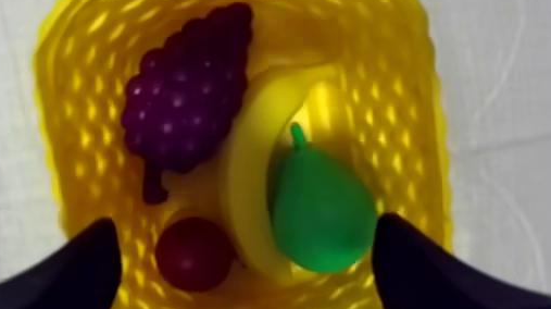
Input: Where along the depth axis is the green pear at (x=321, y=205), counting from the camera?
Output: 23.5 centimeters.
Input: From the camera's point of view, is the surface at (x=513, y=257) more than 21 centimeters away? Write 1 for yes and 0 for no.
Output: 1
Input: Quick one: depth of the surface at (x=226, y=95)?
Output: 22.9 centimeters.
Input: What's the distance to the yellow basket at (x=72, y=96) from the camera position?
Output: 18.4 centimeters.
Input: If I'm looking through this camera, how far away is the grapes at (x=184, y=96)?
Output: 22.1 centimeters.
Input: The yellow basket at (x=72, y=96) to the grapes at (x=184, y=96), how far?
Output: 6.1 centimeters.
Input: What is the distance between the camera and the small red fruit at (x=193, y=252)?
Output: 23.2 centimeters.
Input: Depth reading at the banana at (x=250, y=167)?
Output: 24.4 centimeters.
